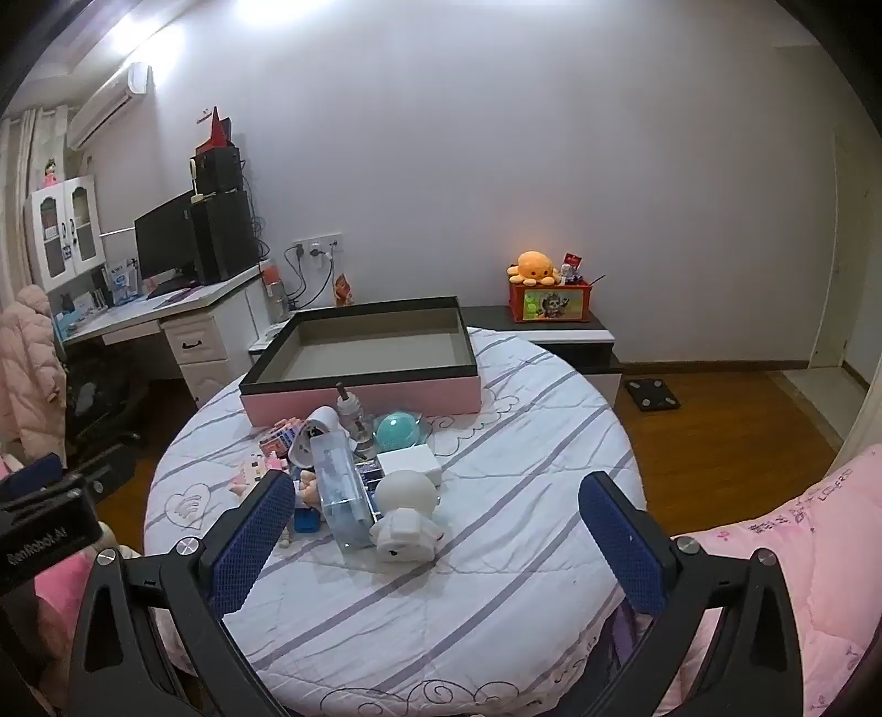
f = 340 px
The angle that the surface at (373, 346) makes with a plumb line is 88°.
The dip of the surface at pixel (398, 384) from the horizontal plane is 84°.
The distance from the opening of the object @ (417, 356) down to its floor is 0.051 m.
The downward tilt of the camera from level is 28°.
